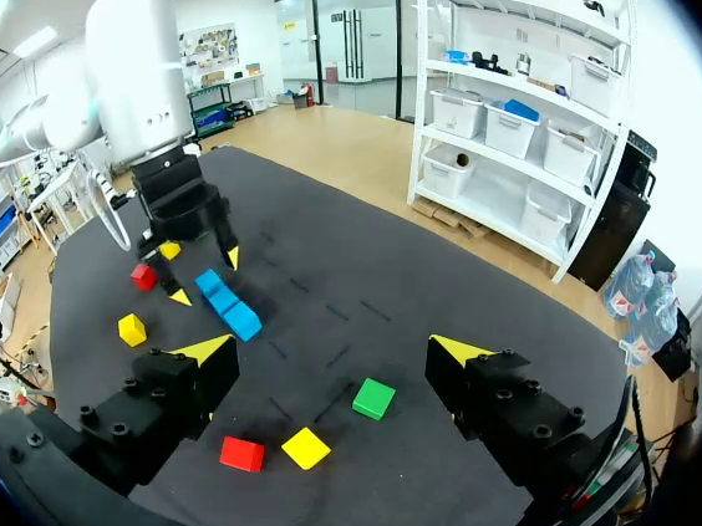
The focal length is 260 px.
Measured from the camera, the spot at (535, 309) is 12.1in away.
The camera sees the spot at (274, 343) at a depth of 11.4in.
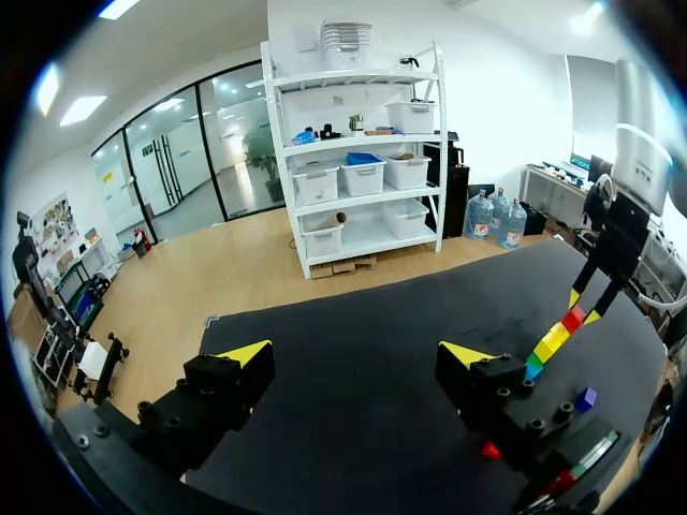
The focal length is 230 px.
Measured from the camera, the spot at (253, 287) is 65.0in away.
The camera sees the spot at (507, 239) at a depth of 67.0in.
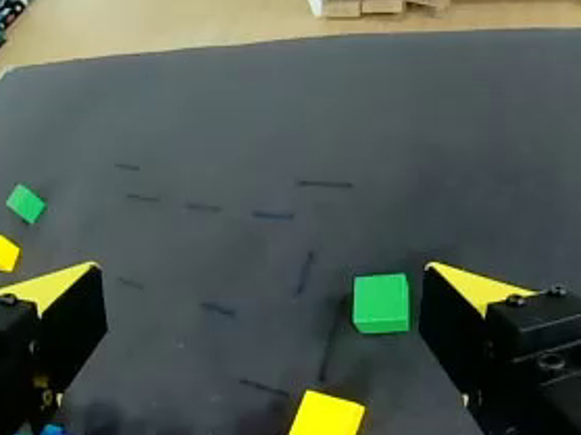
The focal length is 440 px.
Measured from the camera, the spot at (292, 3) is 69.2in away.
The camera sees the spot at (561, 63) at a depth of 12.3in.
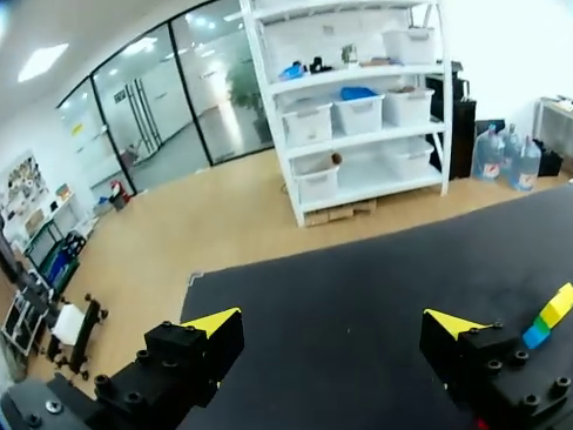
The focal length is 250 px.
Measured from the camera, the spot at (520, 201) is 16.2in away.
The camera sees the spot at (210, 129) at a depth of 114.2in.
